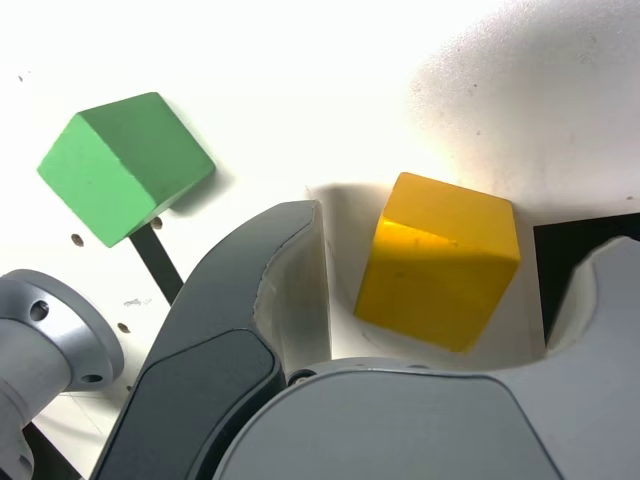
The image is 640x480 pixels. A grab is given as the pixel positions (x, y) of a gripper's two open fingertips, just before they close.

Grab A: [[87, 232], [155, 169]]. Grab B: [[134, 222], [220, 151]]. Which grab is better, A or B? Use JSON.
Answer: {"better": "B", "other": "finger_hits_object"}

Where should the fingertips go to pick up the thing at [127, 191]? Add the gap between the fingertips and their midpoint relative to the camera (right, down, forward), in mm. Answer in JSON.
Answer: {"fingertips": [[83, 91], [203, 227]], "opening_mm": 73, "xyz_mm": [-74, -34, 167]}

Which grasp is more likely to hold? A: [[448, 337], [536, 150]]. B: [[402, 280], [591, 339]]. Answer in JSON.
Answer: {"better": "A", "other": "finger_hits_object"}

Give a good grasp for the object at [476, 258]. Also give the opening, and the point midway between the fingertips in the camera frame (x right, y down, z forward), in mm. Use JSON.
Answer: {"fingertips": [[351, 217], [521, 269]], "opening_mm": 63, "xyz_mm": [43, 1, 144]}

